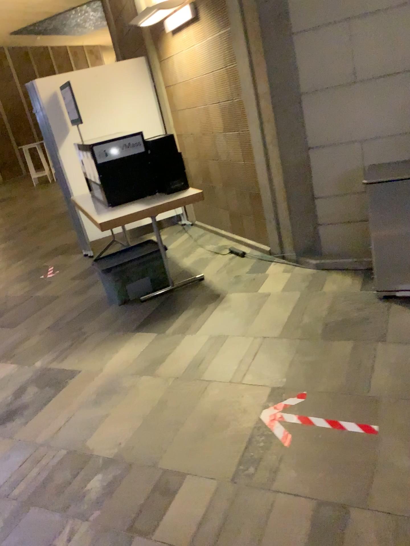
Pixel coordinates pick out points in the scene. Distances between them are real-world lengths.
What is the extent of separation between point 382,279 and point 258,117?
4.86 ft

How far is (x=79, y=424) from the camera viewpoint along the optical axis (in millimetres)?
2344

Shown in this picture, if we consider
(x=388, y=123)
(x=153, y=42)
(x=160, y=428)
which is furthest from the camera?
(x=153, y=42)

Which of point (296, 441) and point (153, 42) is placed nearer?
point (296, 441)

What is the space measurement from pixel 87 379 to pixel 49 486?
813 mm

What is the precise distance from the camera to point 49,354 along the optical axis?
319 cm

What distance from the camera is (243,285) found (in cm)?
355

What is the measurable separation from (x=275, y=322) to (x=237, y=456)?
114 centimetres

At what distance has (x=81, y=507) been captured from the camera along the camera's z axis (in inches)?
72.2

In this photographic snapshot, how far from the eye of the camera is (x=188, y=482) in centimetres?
183

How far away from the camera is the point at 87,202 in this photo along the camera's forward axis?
412 centimetres

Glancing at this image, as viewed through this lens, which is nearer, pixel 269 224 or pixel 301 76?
pixel 301 76

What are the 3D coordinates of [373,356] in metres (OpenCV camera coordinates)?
(0.87, 0.46, 2.33)

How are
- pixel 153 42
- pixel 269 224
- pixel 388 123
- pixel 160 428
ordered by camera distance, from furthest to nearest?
pixel 153 42 > pixel 269 224 > pixel 388 123 > pixel 160 428

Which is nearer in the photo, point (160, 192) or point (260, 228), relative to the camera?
point (160, 192)

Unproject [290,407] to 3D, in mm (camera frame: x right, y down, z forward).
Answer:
(403, 656, 2109)

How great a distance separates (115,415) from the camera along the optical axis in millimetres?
2342

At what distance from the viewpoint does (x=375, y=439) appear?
182cm

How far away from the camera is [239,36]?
10.5 feet

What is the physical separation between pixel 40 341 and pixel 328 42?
298cm

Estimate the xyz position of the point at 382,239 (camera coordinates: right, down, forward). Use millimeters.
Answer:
(1107, -175, 2807)

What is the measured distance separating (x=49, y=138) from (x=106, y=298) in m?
2.25

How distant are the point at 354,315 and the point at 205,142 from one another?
2.36m
